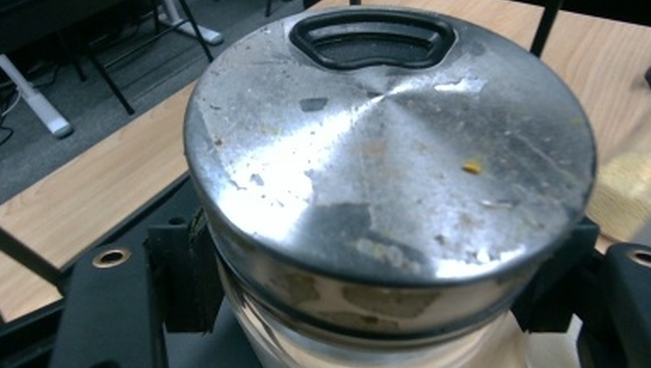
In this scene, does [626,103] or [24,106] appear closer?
[626,103]

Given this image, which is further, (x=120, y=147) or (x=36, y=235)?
(x=120, y=147)

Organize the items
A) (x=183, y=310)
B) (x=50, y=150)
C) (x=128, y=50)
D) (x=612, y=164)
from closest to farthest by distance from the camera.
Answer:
(x=183, y=310) → (x=612, y=164) → (x=50, y=150) → (x=128, y=50)

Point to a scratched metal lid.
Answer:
(391, 138)

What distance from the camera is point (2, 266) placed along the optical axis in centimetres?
30.9

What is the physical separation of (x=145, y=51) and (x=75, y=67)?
0.336m

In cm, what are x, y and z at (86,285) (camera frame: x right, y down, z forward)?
(-4.3, 1.8, 6.6)

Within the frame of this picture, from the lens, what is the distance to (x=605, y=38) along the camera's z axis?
0.405 meters

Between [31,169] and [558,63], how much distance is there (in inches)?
66.55

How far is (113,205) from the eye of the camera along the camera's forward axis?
1.004ft

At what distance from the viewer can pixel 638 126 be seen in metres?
0.305

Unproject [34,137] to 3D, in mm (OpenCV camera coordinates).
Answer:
(-1205, -194, 1521)

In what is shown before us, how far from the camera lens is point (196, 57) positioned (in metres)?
1.862

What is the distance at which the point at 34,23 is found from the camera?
0.134 metres

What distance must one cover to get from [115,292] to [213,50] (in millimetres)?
2019

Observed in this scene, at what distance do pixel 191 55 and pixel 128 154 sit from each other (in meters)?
1.721

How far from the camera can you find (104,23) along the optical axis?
2035 millimetres

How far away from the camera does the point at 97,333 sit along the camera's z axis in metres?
0.056
